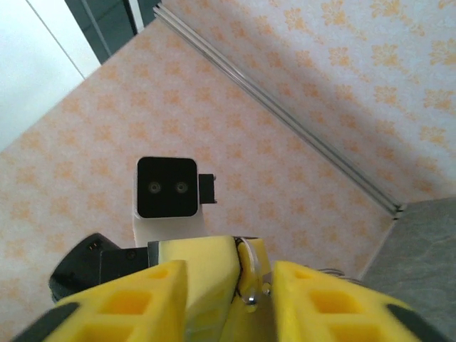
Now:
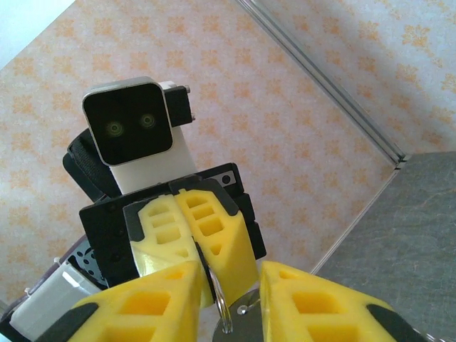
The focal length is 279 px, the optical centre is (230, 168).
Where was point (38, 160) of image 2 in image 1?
[35, 229]
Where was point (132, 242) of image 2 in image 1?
moved
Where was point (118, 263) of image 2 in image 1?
moved
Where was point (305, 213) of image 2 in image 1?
hidden
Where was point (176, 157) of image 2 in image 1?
moved
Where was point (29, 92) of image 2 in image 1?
[33, 164]
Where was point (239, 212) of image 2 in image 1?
moved
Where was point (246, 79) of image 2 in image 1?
[238, 141]
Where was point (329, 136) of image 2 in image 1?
[323, 190]
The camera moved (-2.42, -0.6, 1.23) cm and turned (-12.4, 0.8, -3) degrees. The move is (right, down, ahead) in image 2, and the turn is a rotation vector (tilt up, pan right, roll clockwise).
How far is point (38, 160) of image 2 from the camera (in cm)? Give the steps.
In image 1: (35, 229)
Lens distortion: small
With the camera's turn undone = (35, 229) rotated by (12.4, -0.8, 3) degrees = (32, 158)
Shift in x = 32 − 38 = -6 px, too small to triangulate
Estimated depth ≈ 70.8 cm
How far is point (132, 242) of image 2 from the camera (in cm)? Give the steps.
In image 1: it moved, so can't triangulate
Estimated depth ≈ 12.2 cm
